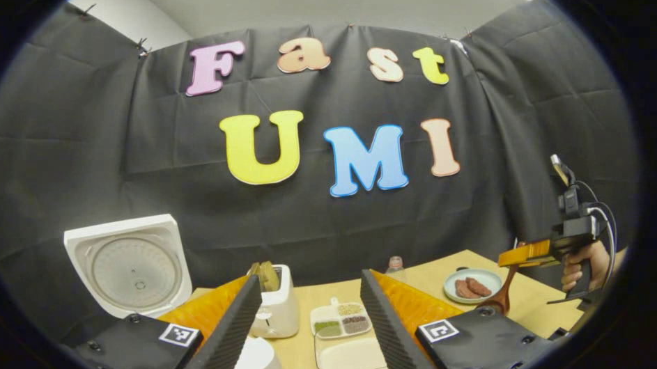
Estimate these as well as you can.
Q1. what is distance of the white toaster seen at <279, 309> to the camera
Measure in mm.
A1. Roughly 457mm

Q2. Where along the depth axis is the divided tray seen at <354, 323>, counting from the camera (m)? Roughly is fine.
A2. Roughly 0.52m

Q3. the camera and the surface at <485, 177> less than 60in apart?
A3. Yep

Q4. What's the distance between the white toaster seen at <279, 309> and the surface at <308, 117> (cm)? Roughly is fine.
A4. Roughly 81cm

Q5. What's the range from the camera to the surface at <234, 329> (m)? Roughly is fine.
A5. Roughly 0.08m

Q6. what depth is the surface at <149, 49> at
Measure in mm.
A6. Roughly 739mm

